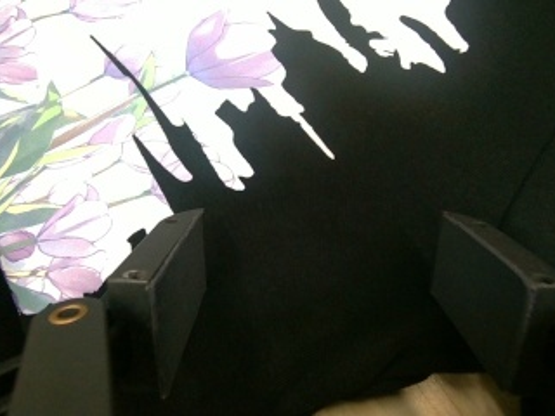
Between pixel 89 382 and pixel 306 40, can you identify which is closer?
pixel 89 382

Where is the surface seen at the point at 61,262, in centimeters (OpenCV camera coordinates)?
(-6.2, 1.6, 10.9)

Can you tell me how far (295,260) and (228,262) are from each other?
0.017 meters

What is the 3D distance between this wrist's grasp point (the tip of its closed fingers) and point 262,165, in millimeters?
26

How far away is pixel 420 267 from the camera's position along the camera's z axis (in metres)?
0.094

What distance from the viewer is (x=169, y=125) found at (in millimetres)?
123

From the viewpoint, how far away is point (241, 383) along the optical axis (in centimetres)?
8.6

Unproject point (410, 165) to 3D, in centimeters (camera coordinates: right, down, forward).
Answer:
(4.3, -1.4, 12.1)

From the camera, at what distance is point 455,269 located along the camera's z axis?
8.5 centimetres

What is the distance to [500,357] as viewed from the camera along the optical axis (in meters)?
0.070

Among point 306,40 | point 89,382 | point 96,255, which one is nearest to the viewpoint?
point 89,382

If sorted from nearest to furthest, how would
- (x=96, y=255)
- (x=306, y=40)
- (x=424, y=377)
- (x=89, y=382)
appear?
(x=89, y=382), (x=424, y=377), (x=96, y=255), (x=306, y=40)

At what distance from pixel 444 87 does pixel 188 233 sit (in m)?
0.103

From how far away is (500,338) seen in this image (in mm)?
70

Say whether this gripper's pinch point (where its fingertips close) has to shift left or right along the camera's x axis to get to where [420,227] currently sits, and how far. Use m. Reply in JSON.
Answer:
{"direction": "right", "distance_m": 0.027}

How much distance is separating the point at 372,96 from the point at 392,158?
2.4 centimetres

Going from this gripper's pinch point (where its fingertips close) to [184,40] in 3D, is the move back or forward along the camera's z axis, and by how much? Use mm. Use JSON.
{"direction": "forward", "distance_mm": 23}

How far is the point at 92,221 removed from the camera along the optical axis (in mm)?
112

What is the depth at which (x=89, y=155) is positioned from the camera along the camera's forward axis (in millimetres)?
119

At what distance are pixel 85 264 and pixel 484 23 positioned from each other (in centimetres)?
15.9

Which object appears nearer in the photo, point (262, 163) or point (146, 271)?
point (146, 271)

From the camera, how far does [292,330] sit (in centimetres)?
8.9

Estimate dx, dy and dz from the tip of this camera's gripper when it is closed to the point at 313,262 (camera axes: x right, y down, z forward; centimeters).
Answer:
(-0.1, 0.7, -1.9)

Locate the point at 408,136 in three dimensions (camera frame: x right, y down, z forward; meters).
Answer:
(0.043, -0.024, 0.124)

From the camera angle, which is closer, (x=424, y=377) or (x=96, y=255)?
(x=424, y=377)

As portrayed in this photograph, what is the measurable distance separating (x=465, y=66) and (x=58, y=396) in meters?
0.147

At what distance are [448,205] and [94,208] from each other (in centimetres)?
10.1
